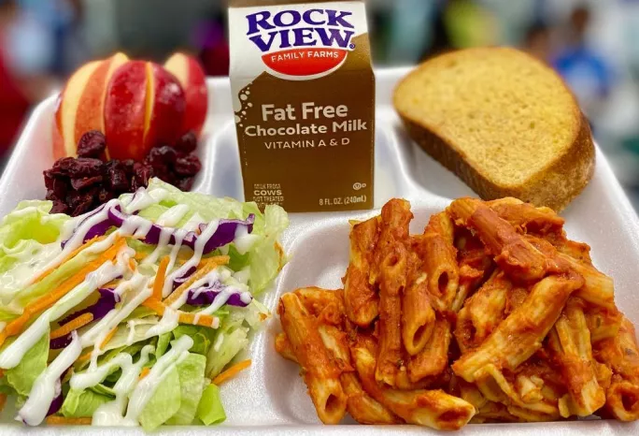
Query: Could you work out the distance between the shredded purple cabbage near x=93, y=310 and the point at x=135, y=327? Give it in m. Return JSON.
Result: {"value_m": 0.017}
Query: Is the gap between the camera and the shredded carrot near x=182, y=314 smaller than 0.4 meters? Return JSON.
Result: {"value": true}
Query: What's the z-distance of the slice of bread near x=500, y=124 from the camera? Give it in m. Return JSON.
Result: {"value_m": 0.421}
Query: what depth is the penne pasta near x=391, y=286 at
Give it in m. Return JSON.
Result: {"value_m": 0.317}
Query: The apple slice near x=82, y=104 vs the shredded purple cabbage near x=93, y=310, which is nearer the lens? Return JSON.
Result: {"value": "shredded purple cabbage"}
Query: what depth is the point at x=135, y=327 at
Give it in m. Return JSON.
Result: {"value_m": 0.318}
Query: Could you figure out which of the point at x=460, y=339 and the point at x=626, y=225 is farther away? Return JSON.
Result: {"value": "point at x=626, y=225"}
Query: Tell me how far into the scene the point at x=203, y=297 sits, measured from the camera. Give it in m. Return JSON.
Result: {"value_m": 0.326}
